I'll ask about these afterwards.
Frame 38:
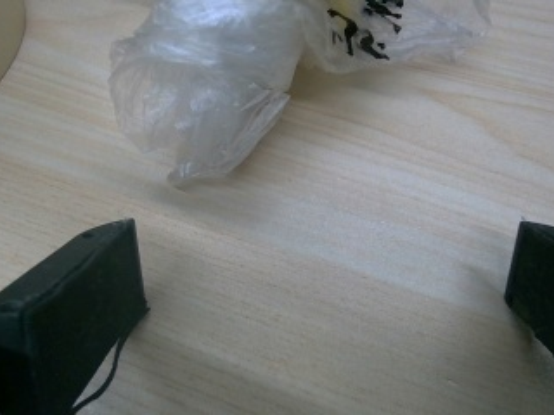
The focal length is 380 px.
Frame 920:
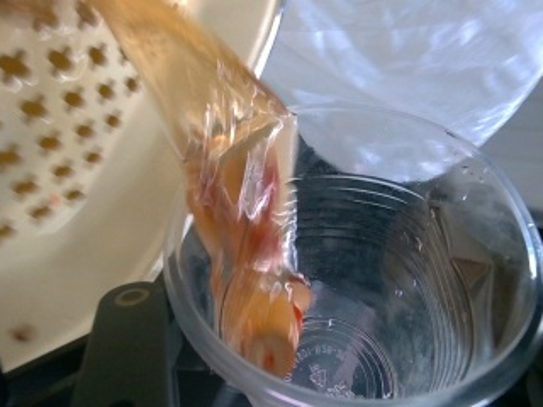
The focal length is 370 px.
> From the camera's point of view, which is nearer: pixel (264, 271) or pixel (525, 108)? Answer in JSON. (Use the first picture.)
{"answer": "pixel (264, 271)"}
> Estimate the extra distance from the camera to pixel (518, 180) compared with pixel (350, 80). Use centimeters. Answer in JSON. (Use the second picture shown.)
{"answer_cm": 8.9}
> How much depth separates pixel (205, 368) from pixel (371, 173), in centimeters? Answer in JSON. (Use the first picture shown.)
{"answer_cm": 2.3}
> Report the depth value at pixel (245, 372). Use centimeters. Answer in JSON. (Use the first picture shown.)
{"answer_cm": 8.9}
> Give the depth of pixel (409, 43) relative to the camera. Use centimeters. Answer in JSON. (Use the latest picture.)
{"answer_cm": 18.9}
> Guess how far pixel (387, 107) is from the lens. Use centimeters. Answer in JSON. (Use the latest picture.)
{"answer_cm": 22.0}
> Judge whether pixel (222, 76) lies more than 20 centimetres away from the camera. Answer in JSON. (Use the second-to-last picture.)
{"answer": false}
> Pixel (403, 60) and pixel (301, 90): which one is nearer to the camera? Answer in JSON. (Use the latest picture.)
{"answer": "pixel (403, 60)"}
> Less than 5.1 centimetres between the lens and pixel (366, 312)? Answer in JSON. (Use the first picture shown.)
{"answer": false}
